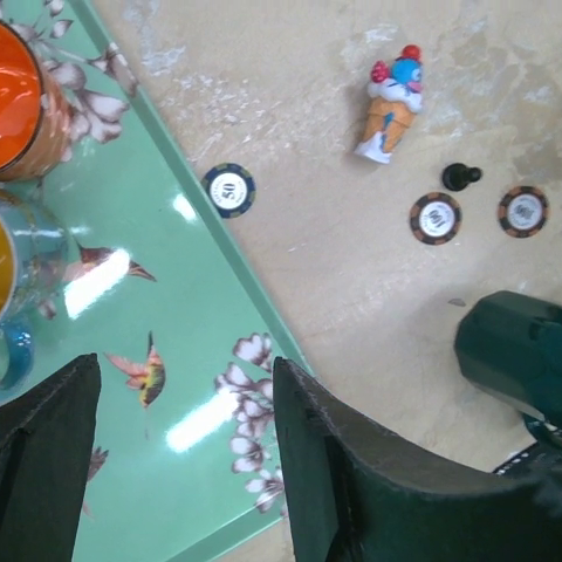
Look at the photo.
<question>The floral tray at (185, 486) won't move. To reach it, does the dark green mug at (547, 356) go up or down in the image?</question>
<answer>down</answer>
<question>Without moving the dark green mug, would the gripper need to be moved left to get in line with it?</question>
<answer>no</answer>
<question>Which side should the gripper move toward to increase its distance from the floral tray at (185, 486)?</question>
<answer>right</answer>
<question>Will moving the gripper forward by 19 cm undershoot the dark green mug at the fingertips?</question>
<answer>no</answer>
